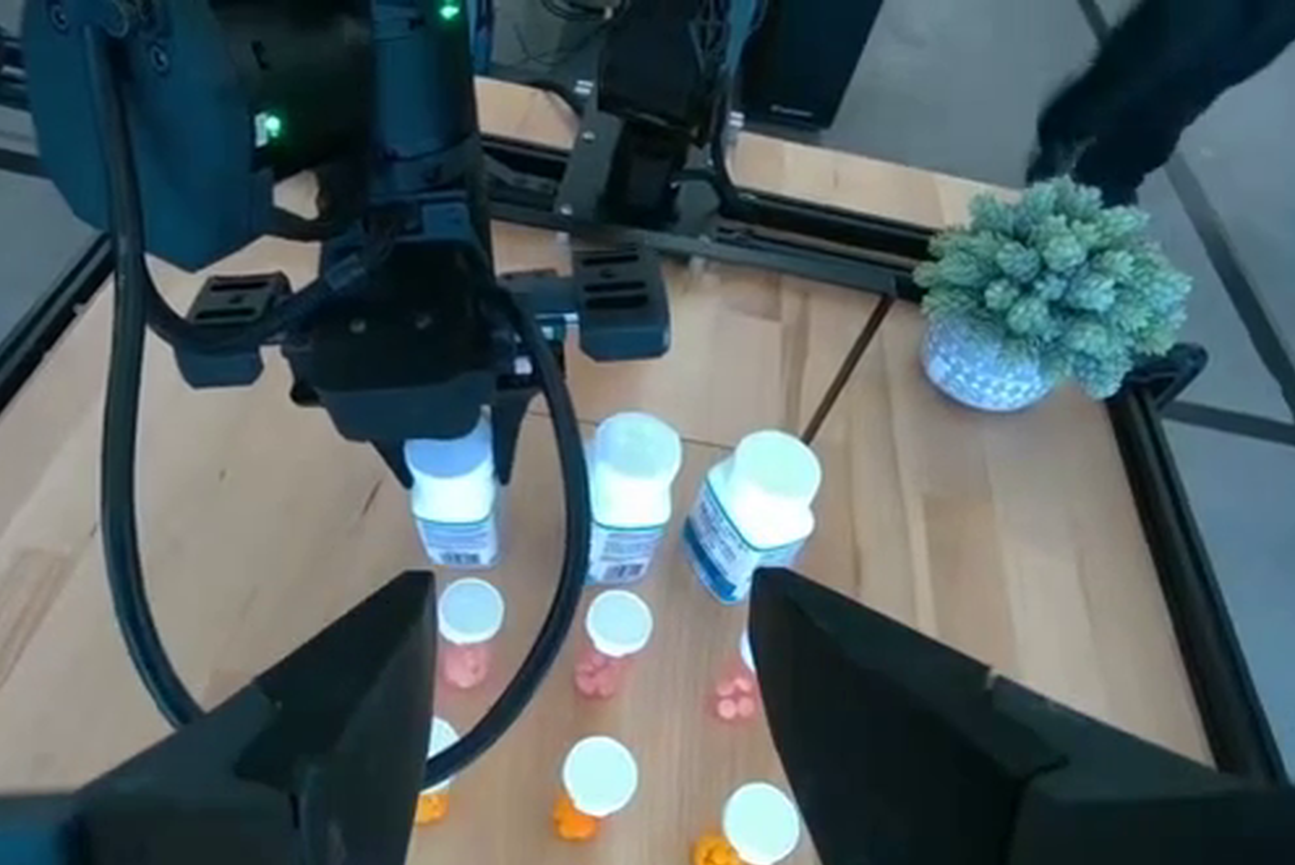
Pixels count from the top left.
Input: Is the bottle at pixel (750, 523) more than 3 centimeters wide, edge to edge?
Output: Yes
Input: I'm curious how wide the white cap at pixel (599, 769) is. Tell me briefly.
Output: Edge to edge, the white cap at pixel (599, 769) spans 3 centimeters.
